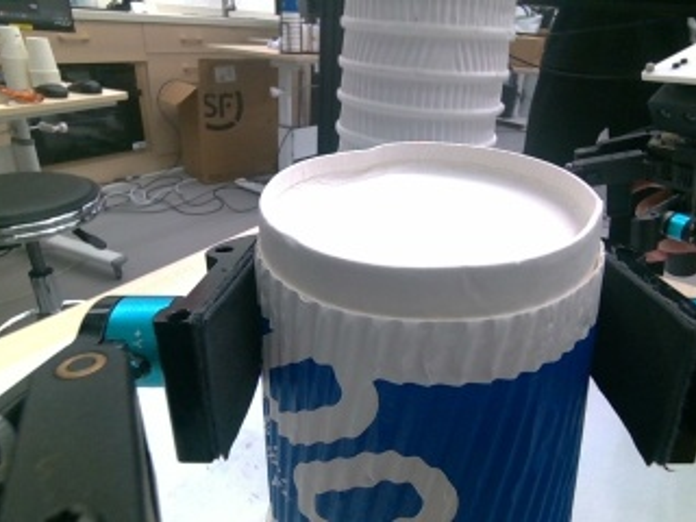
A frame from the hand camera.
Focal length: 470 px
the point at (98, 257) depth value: 176 centimeters
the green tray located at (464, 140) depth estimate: Not in the image
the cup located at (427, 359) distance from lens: 7 centimeters
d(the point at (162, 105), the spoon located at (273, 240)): No spoon visible
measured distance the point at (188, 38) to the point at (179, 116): 46 centimeters
